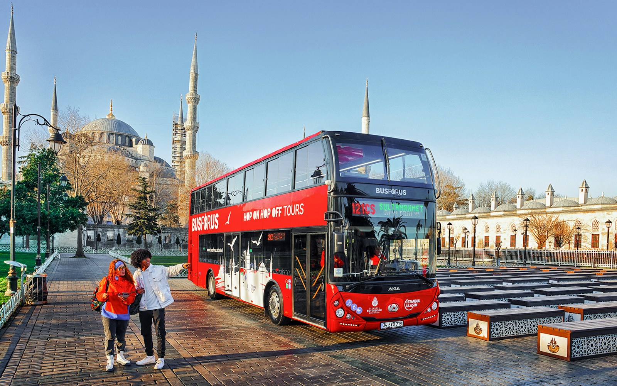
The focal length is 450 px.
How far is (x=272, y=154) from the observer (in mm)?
10227

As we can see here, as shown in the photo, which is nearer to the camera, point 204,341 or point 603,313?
point 204,341

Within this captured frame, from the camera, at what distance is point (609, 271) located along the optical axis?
91.8ft

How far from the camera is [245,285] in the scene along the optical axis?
448 inches

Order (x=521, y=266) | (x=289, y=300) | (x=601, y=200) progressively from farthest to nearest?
1. (x=601, y=200)
2. (x=521, y=266)
3. (x=289, y=300)

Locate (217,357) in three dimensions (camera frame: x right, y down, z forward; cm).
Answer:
(-145, 262, 708)

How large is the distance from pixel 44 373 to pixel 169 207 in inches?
2126

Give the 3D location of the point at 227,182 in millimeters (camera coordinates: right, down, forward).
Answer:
(-2349, -308, 12945)

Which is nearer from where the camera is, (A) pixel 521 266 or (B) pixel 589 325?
(B) pixel 589 325

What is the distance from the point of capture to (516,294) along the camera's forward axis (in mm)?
11625

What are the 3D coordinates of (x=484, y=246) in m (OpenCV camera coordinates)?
(22.68, 6.83, 57.34)

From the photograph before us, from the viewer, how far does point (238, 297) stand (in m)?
11.8

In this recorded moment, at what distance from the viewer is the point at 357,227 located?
24.7 feet

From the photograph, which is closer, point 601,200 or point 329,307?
point 329,307

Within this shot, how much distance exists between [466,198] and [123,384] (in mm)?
77670

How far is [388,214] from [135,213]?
42237 mm

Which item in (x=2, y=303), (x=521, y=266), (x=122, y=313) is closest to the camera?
(x=122, y=313)

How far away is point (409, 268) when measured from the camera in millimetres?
7898

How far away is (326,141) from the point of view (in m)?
8.04

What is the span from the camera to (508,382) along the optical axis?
5863mm

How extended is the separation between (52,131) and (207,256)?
6277 millimetres

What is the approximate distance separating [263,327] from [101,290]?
412 centimetres

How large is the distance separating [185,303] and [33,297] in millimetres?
4025
